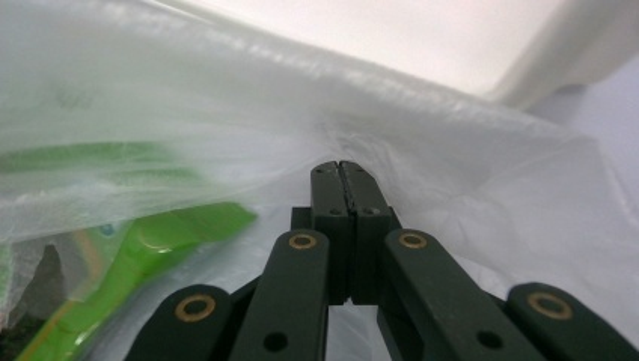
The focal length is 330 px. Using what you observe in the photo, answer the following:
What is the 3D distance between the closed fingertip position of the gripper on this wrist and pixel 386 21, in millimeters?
79

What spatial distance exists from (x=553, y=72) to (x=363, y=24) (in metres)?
0.074

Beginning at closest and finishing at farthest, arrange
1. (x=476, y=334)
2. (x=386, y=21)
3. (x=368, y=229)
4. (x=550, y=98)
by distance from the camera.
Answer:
(x=476, y=334) → (x=368, y=229) → (x=550, y=98) → (x=386, y=21)

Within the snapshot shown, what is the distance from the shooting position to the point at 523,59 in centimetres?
12.3

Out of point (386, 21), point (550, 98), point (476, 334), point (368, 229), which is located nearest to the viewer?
point (476, 334)

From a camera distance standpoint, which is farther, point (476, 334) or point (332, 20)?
point (332, 20)

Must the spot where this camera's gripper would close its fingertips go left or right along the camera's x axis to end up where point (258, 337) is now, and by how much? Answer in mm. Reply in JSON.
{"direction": "left", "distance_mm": 18}

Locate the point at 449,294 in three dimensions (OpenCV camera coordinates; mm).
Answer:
(22, 20, 56)

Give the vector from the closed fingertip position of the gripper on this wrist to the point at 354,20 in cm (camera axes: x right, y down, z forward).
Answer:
(0.7, -7.5, 2.7)

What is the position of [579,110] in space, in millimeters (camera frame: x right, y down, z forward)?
(90, -24, 112)

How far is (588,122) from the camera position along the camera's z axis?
0.110 metres

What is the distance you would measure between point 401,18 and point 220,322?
13.3 centimetres

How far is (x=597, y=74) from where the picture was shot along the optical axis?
0.115 metres

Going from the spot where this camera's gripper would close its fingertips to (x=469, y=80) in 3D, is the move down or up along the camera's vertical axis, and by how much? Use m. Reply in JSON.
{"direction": "up", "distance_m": 0.043}

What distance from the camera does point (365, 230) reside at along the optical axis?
77mm

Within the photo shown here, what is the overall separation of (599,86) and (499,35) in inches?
1.53

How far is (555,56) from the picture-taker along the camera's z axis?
4.70 inches

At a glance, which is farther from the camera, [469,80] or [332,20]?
[332,20]

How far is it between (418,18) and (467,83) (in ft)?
0.121

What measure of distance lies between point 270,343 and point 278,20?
0.448ft

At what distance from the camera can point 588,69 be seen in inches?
4.55

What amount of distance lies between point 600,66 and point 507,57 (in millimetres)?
30

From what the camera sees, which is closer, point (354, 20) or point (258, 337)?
point (258, 337)

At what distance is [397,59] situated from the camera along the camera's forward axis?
0.127 meters

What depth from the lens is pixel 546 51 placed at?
0.397ft

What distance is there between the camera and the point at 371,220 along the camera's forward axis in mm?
76

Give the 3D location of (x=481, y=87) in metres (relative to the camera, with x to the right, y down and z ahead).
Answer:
(0.060, -0.034, 0.120)
